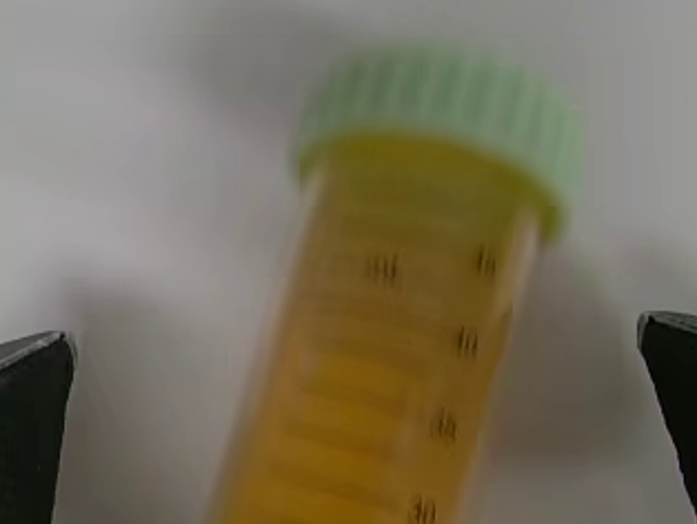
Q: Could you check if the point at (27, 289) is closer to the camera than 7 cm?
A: nope
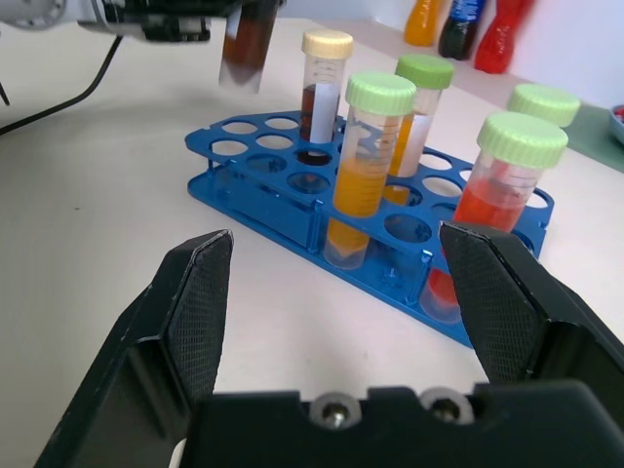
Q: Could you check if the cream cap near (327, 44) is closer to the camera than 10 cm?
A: nope
